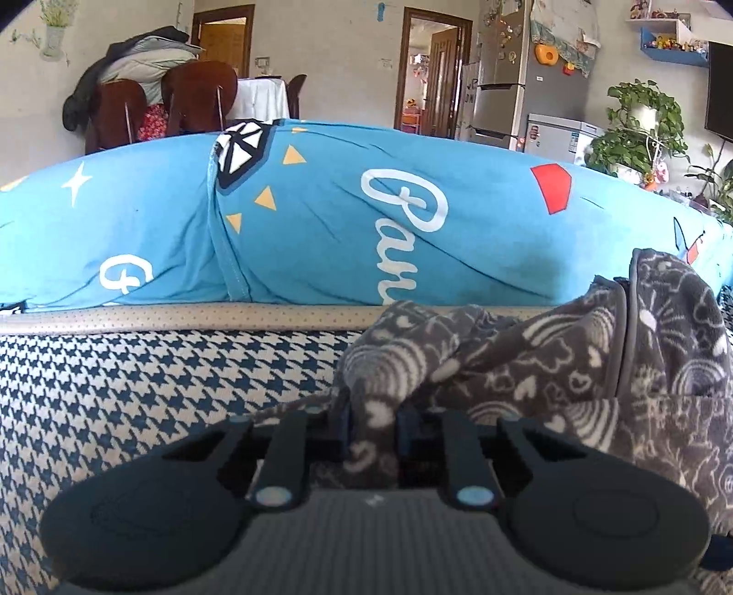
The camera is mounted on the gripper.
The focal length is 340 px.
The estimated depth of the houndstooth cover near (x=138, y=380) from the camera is 230 millimeters.
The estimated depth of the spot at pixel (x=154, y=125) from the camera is 1125 millimeters.
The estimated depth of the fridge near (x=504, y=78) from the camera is 1766 millimeters.
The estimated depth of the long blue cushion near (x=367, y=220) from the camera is 309 millimeters.
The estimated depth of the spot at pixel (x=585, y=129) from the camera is 1304 millimeters.
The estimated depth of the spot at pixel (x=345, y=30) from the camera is 2894 millimeters.
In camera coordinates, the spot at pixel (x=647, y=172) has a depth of 1137 millimeters.
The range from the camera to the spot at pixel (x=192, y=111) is 1142 millimeters.
